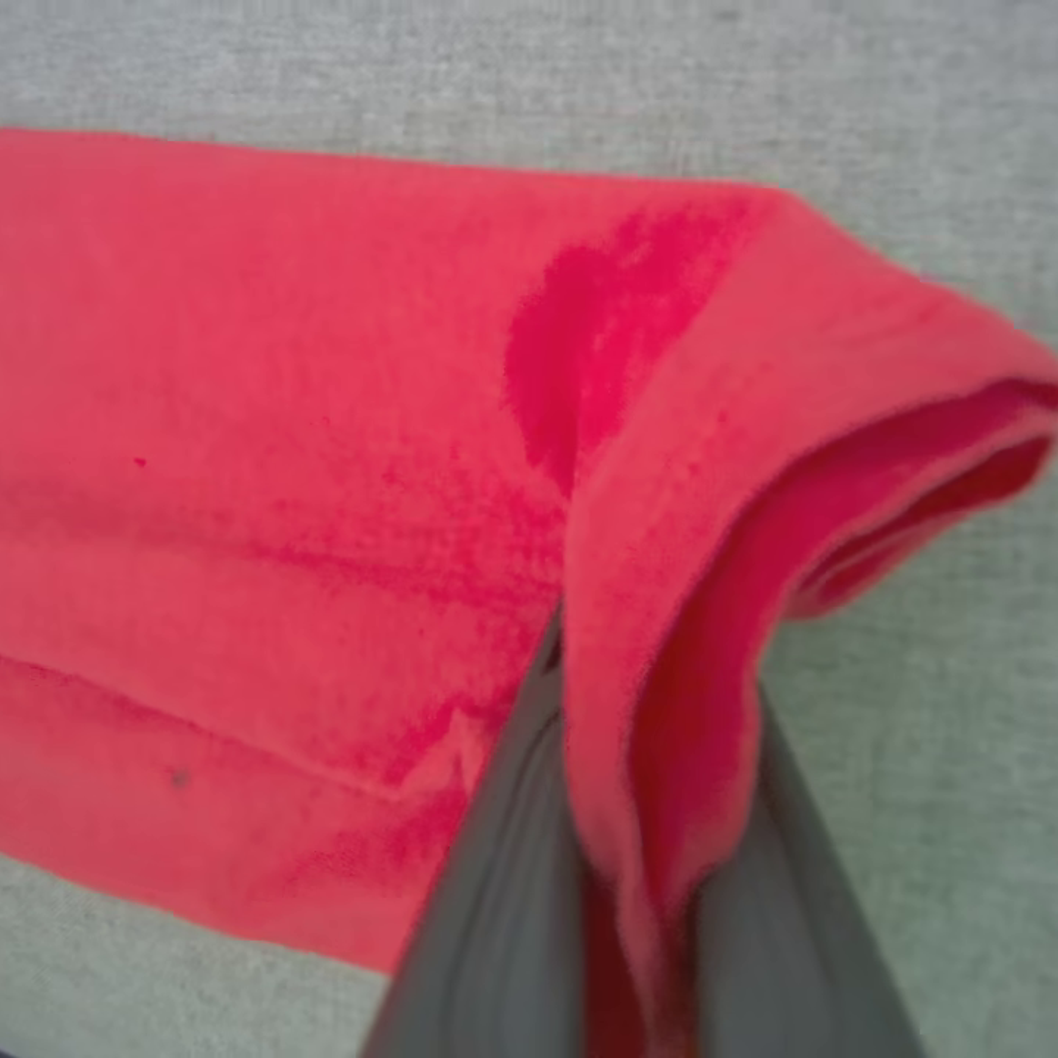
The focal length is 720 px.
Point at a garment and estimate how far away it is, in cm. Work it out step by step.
Pixel: (197, 423)
Edge pixels: (328, 953), (391, 162)
Size in pixels = √((391 - 328)² + (953 - 162)²) = 794 px
Physical size ≈ 13.8 cm
Depth = focal length × physical size / size in pixels = 720 × 13.8 / 794 = 12.5 cm
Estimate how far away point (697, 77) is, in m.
0.11
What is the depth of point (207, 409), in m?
0.12
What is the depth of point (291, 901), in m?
0.13
